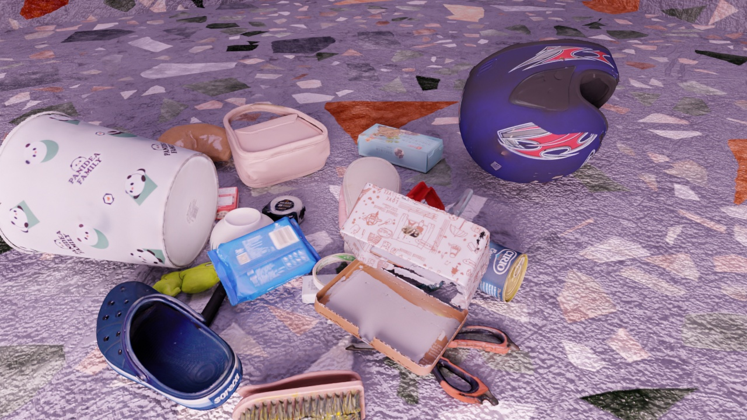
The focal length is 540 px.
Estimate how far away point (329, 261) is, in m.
0.780
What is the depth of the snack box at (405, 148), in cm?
115.9
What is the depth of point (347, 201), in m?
0.905
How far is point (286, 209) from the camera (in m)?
0.943
